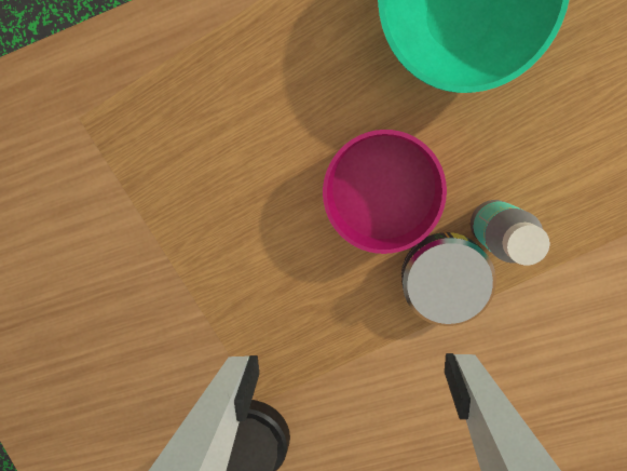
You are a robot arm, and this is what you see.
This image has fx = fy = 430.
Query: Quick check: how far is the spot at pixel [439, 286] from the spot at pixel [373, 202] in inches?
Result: 3.9
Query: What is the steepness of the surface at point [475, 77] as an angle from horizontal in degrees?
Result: 58
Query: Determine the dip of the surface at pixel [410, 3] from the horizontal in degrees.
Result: 45
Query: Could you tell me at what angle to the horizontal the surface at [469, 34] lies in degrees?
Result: 0
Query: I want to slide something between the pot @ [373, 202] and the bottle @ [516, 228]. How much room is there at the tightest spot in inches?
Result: 1.4
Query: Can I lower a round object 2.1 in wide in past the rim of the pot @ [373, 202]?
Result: Yes.
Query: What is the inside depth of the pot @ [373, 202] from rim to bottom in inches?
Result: 1.7
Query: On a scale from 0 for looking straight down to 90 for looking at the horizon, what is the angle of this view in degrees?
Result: 14
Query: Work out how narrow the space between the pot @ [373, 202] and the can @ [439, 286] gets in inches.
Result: 0.4
